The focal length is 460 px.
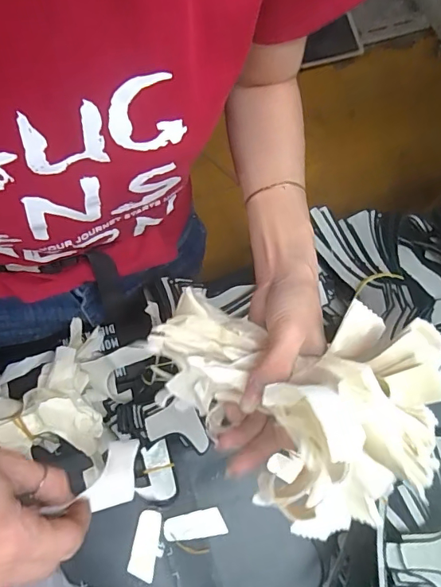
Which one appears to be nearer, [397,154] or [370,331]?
[370,331]

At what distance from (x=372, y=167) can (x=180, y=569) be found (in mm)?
1391

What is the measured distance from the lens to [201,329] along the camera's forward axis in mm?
327

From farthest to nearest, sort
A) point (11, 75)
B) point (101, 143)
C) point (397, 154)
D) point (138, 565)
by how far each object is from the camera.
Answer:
point (397, 154), point (138, 565), point (101, 143), point (11, 75)

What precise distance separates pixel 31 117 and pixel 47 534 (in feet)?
0.72

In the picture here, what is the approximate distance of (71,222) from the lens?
1.053 feet

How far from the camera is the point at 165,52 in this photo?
242 millimetres

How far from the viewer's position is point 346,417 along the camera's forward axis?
0.24 metres

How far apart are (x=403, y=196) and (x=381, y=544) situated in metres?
1.26

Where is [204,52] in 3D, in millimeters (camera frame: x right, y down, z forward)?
(-9, -132, 254)

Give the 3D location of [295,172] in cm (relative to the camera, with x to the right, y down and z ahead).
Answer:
(6.2, -10.0, 38.4)

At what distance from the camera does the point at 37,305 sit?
0.51 meters

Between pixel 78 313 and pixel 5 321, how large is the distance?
84 millimetres

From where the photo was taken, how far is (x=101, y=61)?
230 mm

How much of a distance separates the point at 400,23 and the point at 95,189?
1734mm

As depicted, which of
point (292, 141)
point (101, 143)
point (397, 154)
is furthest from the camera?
point (397, 154)

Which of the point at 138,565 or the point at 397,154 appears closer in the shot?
the point at 138,565

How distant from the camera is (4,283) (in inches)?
17.82

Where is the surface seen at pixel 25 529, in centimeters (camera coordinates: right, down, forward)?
(-9.9, 12.0, 23.6)

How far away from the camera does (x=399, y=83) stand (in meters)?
1.65

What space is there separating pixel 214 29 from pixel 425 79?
1.71 meters

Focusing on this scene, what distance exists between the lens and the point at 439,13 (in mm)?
1593

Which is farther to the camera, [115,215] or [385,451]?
[115,215]
